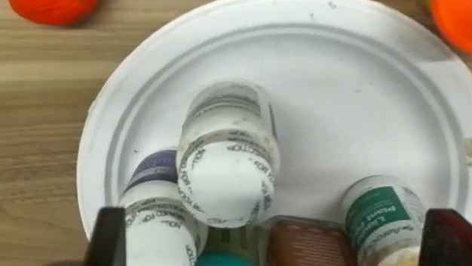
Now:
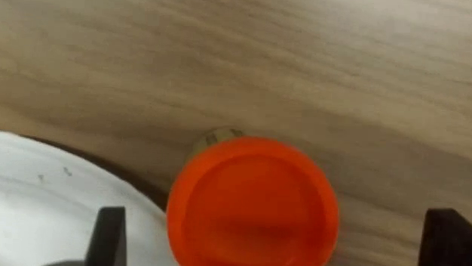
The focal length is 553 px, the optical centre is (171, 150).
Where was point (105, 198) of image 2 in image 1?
[365, 19]
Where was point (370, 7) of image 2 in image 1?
out of view
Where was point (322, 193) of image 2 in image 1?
out of view
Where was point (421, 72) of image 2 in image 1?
out of view
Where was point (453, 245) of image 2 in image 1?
on the gripper
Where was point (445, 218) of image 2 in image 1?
on the gripper
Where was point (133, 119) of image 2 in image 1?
out of view
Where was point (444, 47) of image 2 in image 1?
out of view
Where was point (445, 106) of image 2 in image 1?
out of view
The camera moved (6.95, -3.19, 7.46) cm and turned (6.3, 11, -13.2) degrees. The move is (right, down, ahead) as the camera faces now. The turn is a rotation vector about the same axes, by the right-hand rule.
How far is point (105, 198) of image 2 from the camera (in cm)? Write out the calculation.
Same point in image 1: (365, 19)
Lens distortion: small
Without the rotation = (365, 19) rotated by (-6.3, -11, 13.2) degrees = (267, 119)
Disparity in x = 267 - 105 = 162 px
Pixels from centre = 267 - 171 = 96 px
Depth = (focal length · move right - pixels from centre · move ahead) / disparity = (553 · 6.95 - 96 · 7.46) / 162 = (3843.35 - 716.16) / 162 = 3127.19 / 162 = 19.3 cm
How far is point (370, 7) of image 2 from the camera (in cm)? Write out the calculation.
Same point in image 1: out of view, so can't triangulate
Estimated depth ≈ 20.2 cm
